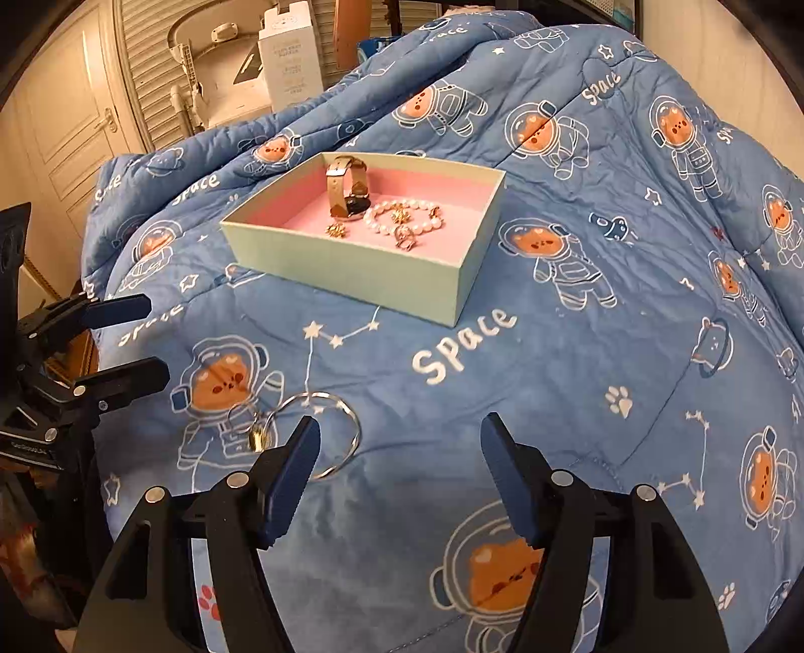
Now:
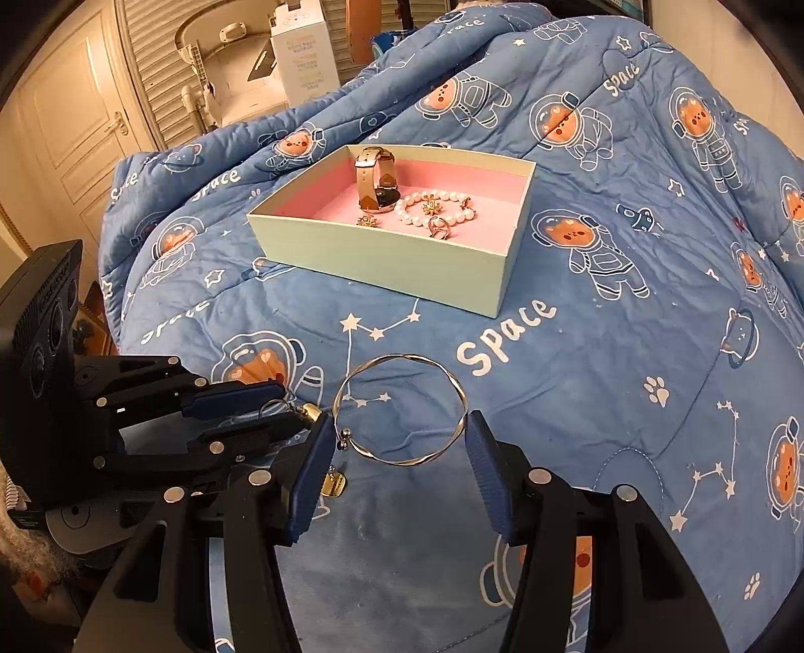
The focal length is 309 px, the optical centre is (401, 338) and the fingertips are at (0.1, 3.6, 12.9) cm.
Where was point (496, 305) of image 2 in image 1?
[453, 314]
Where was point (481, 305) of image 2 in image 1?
[439, 314]
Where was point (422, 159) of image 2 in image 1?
[394, 168]
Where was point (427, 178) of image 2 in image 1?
[398, 186]
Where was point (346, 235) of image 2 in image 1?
[312, 245]
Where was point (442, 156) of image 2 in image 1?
[413, 165]
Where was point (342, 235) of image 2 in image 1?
[309, 244]
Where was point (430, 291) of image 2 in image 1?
[391, 299]
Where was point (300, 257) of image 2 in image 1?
[270, 264]
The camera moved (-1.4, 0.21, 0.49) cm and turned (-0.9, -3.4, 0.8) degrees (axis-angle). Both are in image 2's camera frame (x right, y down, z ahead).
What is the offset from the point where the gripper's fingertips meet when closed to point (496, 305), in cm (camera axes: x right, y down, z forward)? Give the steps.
Same point in image 1: (453, 314)
Lens distortion: too large to triangulate
Depth ≈ 17.2 cm
Right of the camera ≈ 5.5 cm
Down from the camera ≈ -1.9 cm
From the fingertips = (right, down, depth) − fingertips = (5.5, -1.9, 17.2) − (0.1, 3.6, 12.9) = (5.4, -5.5, 4.3) cm
Between the fingers? no
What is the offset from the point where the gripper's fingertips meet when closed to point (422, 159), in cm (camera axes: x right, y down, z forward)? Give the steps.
Same point in image 1: (394, 168)
Lens distortion: too large to triangulate
Depth ≈ 26.3 cm
Right of the camera ≈ 2.1 cm
Down from the camera ≈ -17.4 cm
From the fingertips = (right, down, depth) − fingertips = (2.1, -17.4, 26.3) − (0.1, 3.6, 12.9) = (2.0, -21.0, 13.4) cm
Between the fingers? no
